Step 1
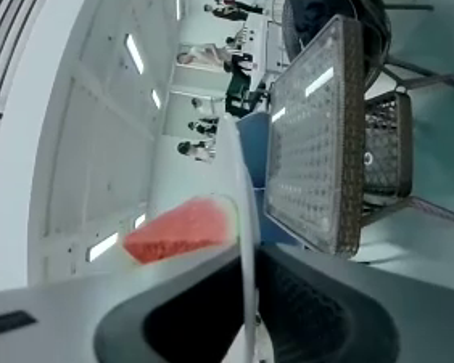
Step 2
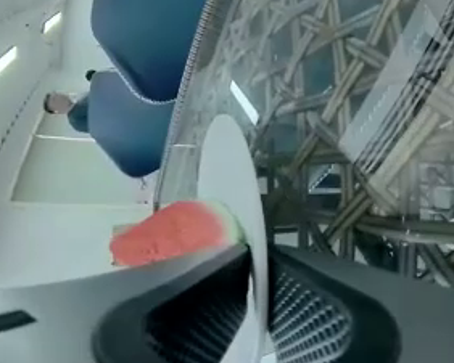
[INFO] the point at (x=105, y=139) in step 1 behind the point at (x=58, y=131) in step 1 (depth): 57 inches.
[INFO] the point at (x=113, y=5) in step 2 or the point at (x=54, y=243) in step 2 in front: The point at (x=113, y=5) in step 2.
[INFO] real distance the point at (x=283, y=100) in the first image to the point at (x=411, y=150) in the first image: 21 inches.
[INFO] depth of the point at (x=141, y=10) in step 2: 17 inches.
